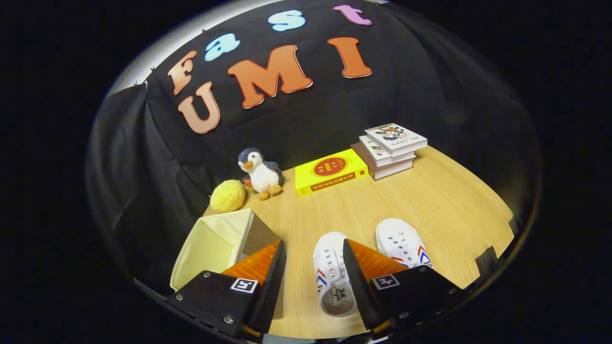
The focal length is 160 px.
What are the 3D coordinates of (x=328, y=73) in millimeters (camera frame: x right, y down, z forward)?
(80, -549, 563)

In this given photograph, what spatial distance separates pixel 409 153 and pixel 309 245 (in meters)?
0.457

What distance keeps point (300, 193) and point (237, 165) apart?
21.75 inches

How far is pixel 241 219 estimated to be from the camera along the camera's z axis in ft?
1.013

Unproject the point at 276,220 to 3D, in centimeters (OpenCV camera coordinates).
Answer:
(-11.3, 15.6, 47.8)

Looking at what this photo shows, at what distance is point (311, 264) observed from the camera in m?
0.309

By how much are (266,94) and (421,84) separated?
2.699ft

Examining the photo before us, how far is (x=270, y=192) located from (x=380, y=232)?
0.435m

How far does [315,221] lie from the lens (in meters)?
0.426

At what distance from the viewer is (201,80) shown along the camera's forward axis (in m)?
0.529

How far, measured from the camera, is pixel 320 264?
0.829 ft

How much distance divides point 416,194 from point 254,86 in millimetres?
829

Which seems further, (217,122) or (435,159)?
(217,122)

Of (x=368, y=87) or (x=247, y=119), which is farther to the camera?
(x=247, y=119)

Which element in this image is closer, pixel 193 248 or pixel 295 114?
pixel 193 248

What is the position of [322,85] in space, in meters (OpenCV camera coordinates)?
(0.049, -0.490, 0.601)

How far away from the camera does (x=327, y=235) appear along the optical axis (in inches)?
12.69

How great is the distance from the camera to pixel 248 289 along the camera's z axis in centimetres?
5.8

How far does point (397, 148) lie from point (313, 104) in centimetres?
44.7

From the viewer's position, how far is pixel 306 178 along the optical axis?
567 millimetres

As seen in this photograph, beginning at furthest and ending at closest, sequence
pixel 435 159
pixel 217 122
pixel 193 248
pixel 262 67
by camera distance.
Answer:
pixel 217 122 → pixel 262 67 → pixel 435 159 → pixel 193 248

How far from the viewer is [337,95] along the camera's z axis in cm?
63.0

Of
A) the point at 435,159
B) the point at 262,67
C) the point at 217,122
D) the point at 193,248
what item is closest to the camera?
the point at 193,248
